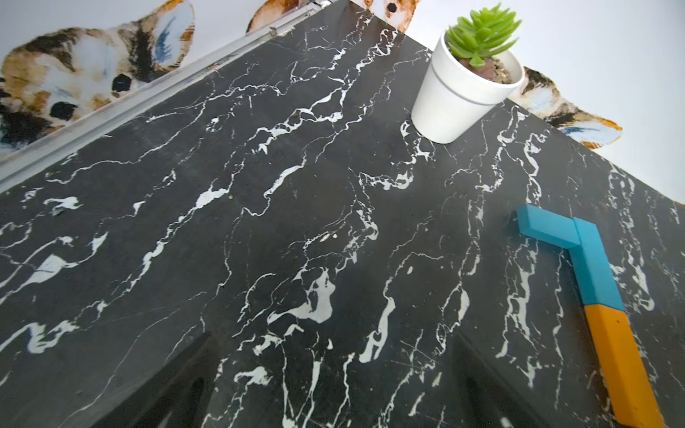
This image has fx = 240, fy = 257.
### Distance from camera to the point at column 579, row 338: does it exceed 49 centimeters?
no

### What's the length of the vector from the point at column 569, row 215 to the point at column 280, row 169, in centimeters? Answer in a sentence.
The point at column 280, row 169 lies at a distance from the point at column 569, row 215 of about 34.4 centimeters.

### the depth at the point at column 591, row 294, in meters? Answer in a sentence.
The z-distance from the camera to the point at column 591, row 294 is 0.232 meters.

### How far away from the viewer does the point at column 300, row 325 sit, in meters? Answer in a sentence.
From where the picture was taken, the point at column 300, row 325 is about 0.180 meters away.

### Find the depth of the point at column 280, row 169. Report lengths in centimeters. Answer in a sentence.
The point at column 280, row 169 has a depth from the camera of 23.8 centimeters.

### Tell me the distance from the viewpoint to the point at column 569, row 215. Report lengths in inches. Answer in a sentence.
From where the picture was taken, the point at column 569, row 215 is about 11.4 inches away.

